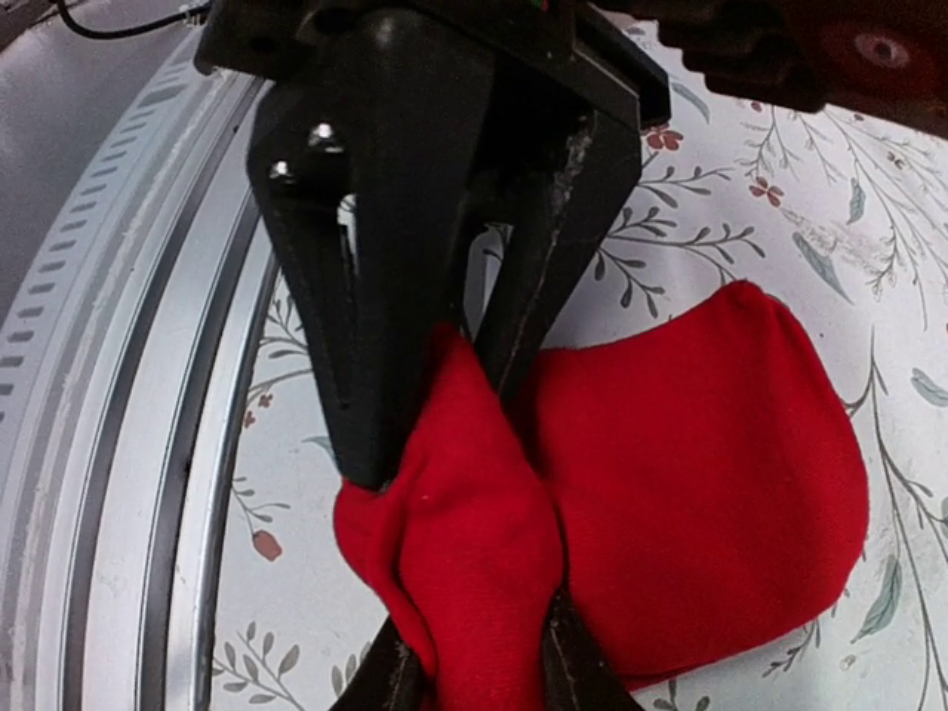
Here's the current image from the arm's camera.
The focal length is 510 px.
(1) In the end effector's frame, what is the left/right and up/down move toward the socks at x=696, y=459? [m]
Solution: The gripper should go 0.049 meters to the right and 0.020 meters up.
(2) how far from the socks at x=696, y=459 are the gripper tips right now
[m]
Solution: Around 0.058 meters, I'd say.
